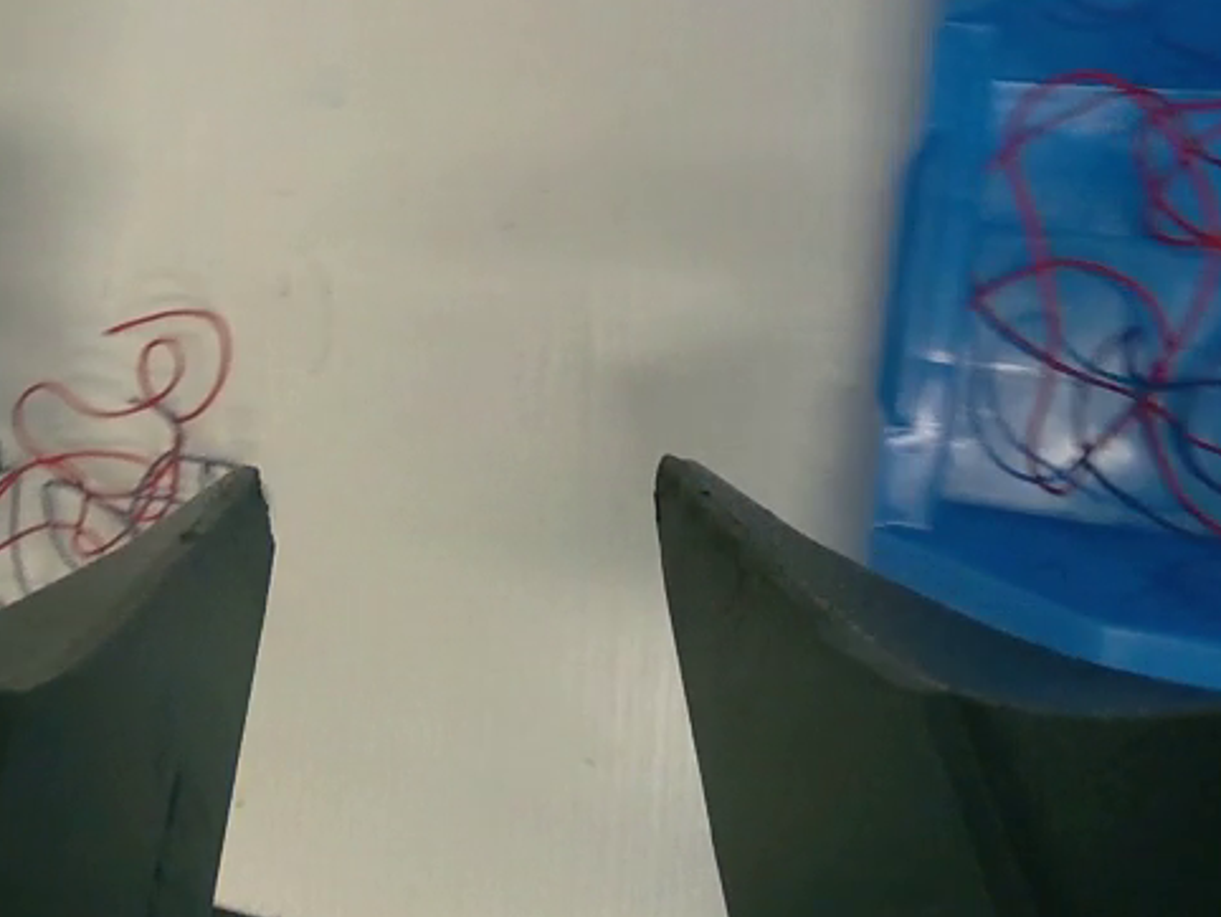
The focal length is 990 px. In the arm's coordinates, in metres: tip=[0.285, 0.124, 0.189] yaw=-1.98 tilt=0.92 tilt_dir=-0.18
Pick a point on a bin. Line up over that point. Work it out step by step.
Bin: at (1075, 49)
Where the gripper would land: (628, 421)
Gap right in the image: about 0.120 m
Gap up in the image: about 0.098 m
Image right, in the arm's axes = (cos(yaw), sin(yaw)) = (cos(-1.98), sin(-1.98)) = (-0.398, -0.917)
Image up, in the arm's axes = (-sin(yaw), cos(yaw)) = (0.917, -0.398)
Move = gap right * image right + gap up * image up = 0.120 * (-0.398, -0.917) + 0.098 * (0.917, -0.398) = (0.042, -0.149) m
Goal = tip + move = (0.285, 0.124) + (0.042, -0.149) = (0.327, -0.025) m
Length of the move = sqrt(0.042^2 + (-0.149)^2) = 0.155 m
Lined up to begin with (within 0.02 m)? 0.155 >= 0.02, so no
